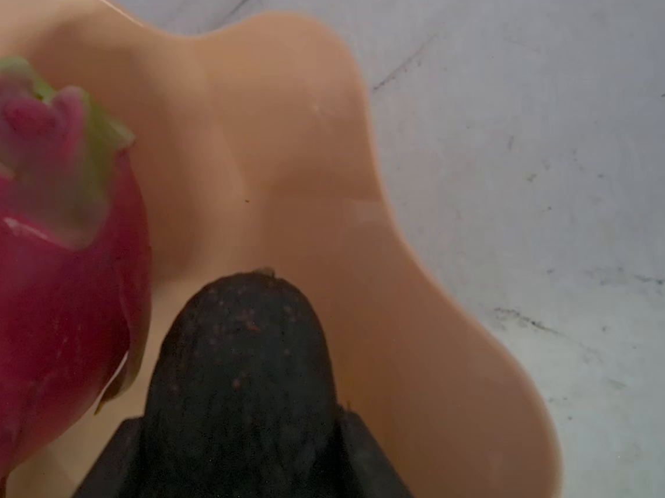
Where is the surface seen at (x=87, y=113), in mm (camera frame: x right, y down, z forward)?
(-61, -32, 85)

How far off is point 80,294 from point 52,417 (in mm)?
29

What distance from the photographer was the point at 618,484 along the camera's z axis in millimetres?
162

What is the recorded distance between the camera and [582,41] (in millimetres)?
173

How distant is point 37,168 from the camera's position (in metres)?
0.073

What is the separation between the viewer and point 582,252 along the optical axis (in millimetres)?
167

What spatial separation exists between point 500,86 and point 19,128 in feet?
0.552

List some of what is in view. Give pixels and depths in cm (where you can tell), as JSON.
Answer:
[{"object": "blackish bumpy oval fruit", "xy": [245, 332]}, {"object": "peach-pink scalloped bowl", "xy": [288, 144], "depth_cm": 11.7}]

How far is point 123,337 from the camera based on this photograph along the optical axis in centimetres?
9.8

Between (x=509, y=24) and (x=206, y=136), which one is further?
(x=509, y=24)

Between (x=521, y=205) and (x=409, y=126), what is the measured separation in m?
0.049

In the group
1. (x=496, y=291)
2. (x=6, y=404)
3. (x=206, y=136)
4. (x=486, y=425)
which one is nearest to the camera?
(x=6, y=404)

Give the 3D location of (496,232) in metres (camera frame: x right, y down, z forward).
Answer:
(0.058, -0.007, 0.166)

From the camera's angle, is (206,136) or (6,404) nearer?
(6,404)

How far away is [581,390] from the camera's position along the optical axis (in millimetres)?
164

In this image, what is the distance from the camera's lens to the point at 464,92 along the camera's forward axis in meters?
0.169

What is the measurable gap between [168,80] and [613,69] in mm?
165

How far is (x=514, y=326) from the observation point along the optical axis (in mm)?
164
